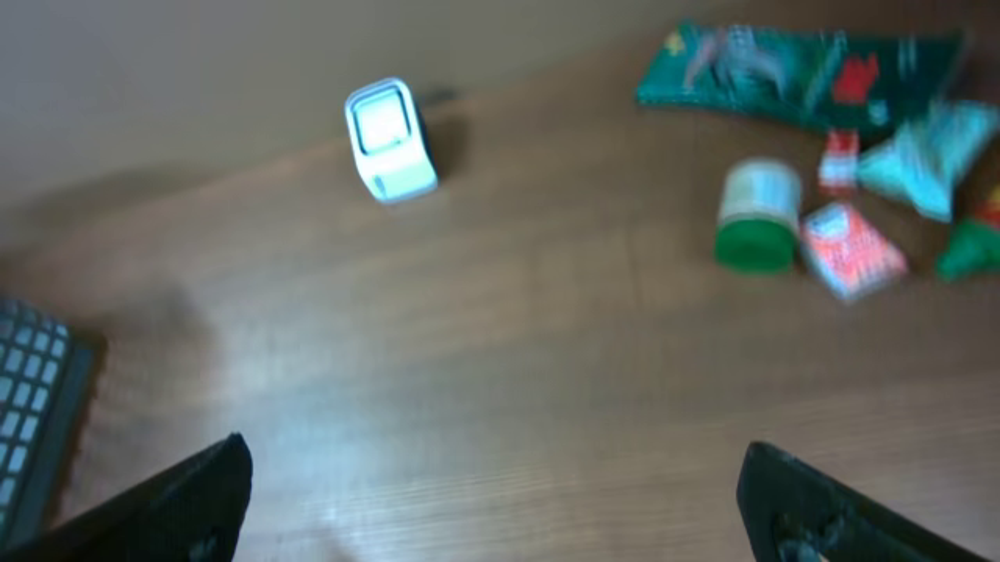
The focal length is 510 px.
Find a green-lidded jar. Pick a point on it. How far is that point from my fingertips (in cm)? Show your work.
Where the fingertips would meet: pixel (494, 465), depth: about 9.5 cm
Green-lidded jar: pixel (761, 195), depth: about 45.0 cm
Forward = object depth - fingertip depth = 45.0 - 9.5 = 35.5 cm
Right of the fingertips: about 23.8 cm
Down from the fingertips: about -11.0 cm
Total distance = sqrt(forward^2 + right^2 + down^2) = sqrt(35.5^2 + 23.8^2 + (-11.0)^2) = 44.1 cm
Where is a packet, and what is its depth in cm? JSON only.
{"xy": [828, 80], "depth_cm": 53.0}
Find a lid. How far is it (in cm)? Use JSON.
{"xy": [755, 241], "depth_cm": 44.8}
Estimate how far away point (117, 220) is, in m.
0.844
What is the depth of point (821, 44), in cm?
55.6
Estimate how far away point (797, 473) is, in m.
0.077
